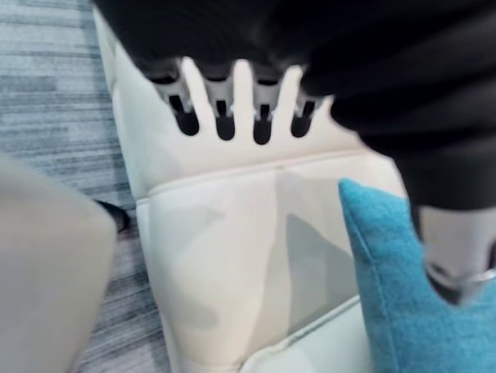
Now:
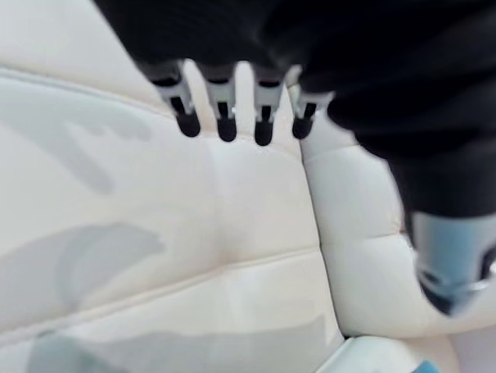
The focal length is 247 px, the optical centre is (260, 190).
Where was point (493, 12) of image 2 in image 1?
on the gripper
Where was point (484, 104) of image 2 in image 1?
on the gripper
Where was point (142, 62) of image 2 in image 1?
on the gripper
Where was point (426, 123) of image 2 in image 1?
on the gripper
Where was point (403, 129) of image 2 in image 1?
on the gripper
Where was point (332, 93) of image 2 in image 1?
on the gripper
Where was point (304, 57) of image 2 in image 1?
on the gripper
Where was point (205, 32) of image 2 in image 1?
on the gripper
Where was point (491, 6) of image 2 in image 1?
on the gripper
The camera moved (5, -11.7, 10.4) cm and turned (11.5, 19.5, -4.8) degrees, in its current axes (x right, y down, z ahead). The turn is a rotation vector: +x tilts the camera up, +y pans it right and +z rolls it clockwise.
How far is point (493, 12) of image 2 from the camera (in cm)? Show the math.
Same point in image 1: it moves with the camera, so can't triangulate
Estimated depth ≈ 4.1 cm
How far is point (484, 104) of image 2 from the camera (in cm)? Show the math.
Same point in image 1: it moves with the camera, so can't triangulate
Estimated depth ≈ 5.4 cm
